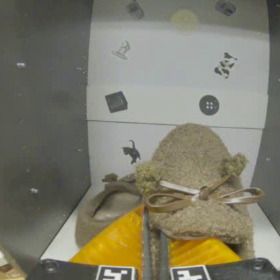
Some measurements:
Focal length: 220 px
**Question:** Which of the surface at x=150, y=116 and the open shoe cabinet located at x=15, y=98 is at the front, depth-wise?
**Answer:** the open shoe cabinet located at x=15, y=98

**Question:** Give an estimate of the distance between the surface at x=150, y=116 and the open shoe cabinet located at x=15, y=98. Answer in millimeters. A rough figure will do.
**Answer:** ~256 millimeters

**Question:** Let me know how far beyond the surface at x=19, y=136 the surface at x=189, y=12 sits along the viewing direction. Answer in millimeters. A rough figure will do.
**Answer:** ~125 millimeters

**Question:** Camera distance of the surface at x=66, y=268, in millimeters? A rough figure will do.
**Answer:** ~68 millimeters

